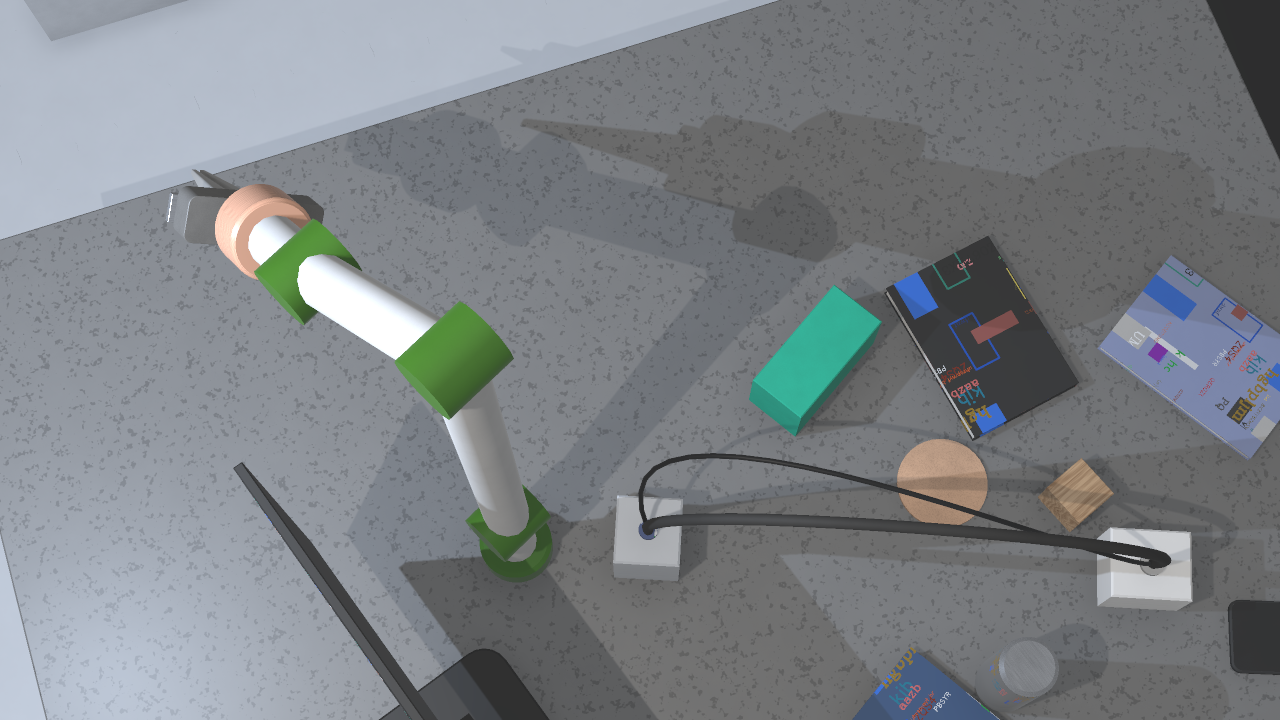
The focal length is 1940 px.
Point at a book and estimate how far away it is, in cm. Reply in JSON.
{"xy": [980, 338], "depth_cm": 190.6}
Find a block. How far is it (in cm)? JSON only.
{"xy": [814, 360], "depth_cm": 183.9}
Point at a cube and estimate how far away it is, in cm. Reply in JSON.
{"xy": [1075, 495], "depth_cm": 183.2}
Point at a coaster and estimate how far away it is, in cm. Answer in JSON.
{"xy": [943, 480], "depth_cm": 187.8}
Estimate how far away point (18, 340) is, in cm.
192.2
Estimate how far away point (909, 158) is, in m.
1.976
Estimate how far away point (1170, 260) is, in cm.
193.5
